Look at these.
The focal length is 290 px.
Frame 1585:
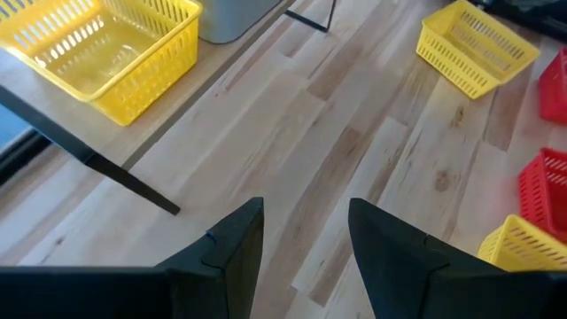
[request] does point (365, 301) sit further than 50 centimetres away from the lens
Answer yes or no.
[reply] No
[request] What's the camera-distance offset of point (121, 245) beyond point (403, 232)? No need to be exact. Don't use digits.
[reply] Twenty-six centimetres
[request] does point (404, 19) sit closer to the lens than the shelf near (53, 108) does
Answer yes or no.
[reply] No
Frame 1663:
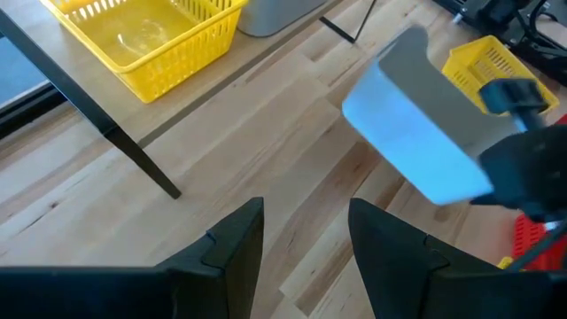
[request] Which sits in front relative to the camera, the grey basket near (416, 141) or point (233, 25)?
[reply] Point (233, 25)
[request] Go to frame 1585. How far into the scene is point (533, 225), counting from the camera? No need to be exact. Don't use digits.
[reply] Thirty-four centimetres
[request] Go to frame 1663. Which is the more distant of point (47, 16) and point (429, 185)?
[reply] Point (429, 185)
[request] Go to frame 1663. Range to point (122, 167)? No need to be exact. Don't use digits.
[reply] Thirty-five centimetres
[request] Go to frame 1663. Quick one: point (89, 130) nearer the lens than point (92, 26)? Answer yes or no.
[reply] No
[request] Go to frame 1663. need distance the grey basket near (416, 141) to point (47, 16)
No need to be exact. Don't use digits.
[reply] Thirty-seven centimetres
